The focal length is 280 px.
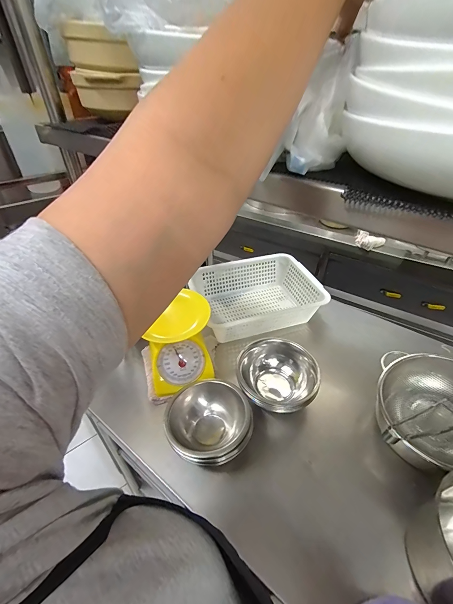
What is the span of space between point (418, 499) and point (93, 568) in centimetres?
57.5

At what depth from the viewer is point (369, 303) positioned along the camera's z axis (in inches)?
59.94

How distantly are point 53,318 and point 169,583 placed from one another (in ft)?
0.596

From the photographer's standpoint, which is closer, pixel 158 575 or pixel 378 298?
pixel 158 575

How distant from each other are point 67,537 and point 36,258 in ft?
0.490

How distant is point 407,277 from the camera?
1.376 meters

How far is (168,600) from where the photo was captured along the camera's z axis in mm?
170

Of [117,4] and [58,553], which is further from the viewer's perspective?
[117,4]

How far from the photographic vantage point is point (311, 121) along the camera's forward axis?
22.0 centimetres

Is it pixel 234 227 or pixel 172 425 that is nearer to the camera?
pixel 172 425

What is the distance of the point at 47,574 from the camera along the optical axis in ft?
0.464

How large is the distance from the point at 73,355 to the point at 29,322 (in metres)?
0.022

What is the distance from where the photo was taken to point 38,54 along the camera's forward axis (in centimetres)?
39.8

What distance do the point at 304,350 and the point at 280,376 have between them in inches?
3.81

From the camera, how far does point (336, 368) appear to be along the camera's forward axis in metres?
0.778

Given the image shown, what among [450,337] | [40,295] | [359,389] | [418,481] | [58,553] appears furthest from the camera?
[450,337]

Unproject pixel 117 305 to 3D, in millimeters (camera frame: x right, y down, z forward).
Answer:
(-50, 2, 130)

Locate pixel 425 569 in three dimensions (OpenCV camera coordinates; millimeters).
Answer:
(289, 389, 411)

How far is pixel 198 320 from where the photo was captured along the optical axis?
599 mm

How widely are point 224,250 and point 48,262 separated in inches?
65.54

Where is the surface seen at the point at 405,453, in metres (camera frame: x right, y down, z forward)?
(0.342, 0.288, 0.540)

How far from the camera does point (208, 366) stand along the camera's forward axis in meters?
0.663

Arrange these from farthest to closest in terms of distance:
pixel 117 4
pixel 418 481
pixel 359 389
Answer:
pixel 359 389
pixel 418 481
pixel 117 4
